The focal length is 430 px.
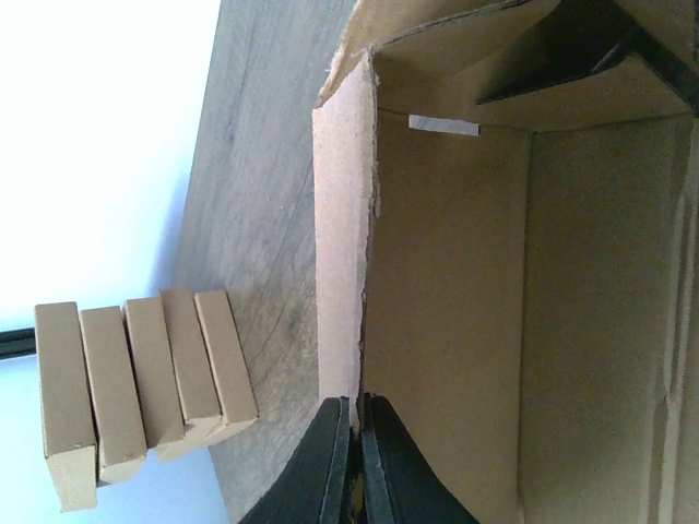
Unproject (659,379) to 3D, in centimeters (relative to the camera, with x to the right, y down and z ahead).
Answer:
(9.7, 3.6, 13.4)

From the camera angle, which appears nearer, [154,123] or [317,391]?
[317,391]

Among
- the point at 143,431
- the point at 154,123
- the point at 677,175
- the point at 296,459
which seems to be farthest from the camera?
the point at 154,123

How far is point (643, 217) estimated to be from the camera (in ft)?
0.44

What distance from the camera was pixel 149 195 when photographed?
1.809 ft

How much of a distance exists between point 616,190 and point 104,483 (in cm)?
50.2

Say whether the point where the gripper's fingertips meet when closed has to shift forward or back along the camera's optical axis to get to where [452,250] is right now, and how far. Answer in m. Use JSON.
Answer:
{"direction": "forward", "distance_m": 0.052}

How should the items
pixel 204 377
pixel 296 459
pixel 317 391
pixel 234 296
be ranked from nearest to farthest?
pixel 296 459 → pixel 317 391 → pixel 204 377 → pixel 234 296

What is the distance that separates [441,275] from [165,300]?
344 millimetres

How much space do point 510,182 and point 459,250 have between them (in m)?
0.03

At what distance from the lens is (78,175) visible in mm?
488

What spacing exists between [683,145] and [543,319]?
0.07 m

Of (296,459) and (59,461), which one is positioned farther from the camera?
(59,461)

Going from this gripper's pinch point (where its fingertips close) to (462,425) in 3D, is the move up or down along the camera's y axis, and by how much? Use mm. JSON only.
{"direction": "down", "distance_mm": 24}

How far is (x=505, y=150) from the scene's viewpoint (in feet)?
0.50

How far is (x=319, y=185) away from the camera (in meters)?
0.10

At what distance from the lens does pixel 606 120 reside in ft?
0.45

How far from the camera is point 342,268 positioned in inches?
3.51

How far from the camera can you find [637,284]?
0.14 m

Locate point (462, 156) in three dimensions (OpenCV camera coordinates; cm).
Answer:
(3.7, -3.7, 14.4)

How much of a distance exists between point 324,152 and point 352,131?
19 mm

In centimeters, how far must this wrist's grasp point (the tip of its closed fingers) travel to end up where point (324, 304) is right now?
2.8

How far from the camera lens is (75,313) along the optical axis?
374 millimetres

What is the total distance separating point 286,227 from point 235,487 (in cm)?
33.9

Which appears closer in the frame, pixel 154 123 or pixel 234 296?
pixel 234 296

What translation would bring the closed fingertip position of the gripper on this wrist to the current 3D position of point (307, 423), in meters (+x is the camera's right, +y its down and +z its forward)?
(-0.036, 0.086, 0.232)

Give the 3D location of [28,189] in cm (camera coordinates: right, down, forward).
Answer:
(-36.4, -8.6, 47.4)
